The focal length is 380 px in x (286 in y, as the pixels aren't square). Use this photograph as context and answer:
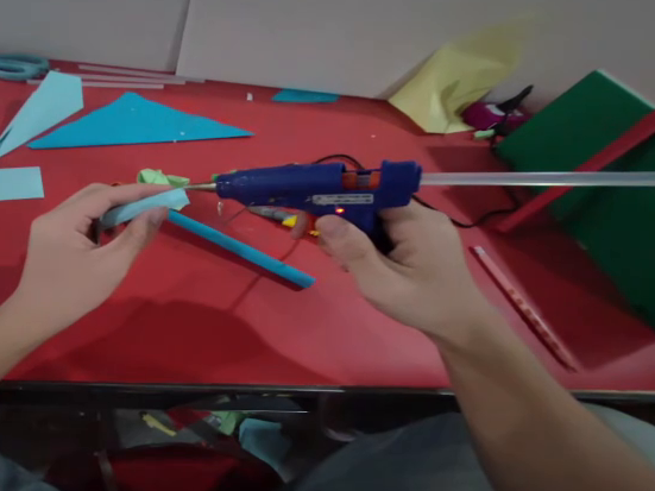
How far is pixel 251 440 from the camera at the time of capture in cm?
90.2

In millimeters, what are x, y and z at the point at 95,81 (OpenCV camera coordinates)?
(-333, -339, 506)

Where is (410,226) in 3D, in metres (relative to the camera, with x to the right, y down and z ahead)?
(0.041, -0.013, 0.244)

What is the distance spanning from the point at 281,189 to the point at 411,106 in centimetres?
58.2

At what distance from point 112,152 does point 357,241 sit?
37.0 centimetres

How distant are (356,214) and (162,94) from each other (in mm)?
483

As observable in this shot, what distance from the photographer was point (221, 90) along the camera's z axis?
603 millimetres

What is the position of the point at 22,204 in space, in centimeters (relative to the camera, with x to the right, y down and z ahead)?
(-30.9, -6.4, 31.9)

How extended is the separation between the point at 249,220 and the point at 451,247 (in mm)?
226

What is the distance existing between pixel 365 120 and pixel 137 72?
1.240ft

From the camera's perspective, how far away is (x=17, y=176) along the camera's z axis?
33.8cm

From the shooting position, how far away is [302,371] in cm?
33.3

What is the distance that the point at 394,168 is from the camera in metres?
0.210

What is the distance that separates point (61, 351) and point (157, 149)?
0.358 metres

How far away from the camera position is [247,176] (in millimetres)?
216

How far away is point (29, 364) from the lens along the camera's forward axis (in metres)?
0.219

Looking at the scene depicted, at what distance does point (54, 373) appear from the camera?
0.224 meters

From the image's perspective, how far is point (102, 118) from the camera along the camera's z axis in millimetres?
451
